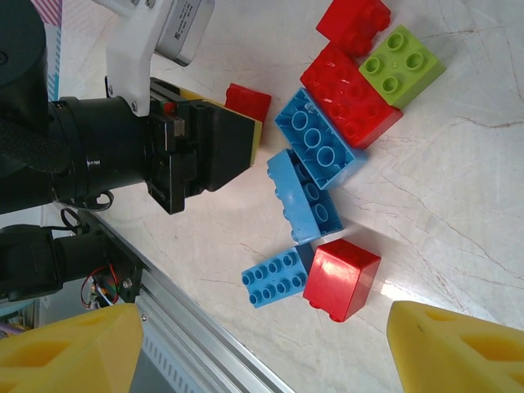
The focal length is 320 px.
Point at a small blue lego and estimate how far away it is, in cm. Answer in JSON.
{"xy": [277, 280], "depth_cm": 24.6}
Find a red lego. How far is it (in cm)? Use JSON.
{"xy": [342, 278], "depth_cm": 19.5}
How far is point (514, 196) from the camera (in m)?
0.163
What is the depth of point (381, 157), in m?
0.206
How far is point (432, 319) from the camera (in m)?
0.076
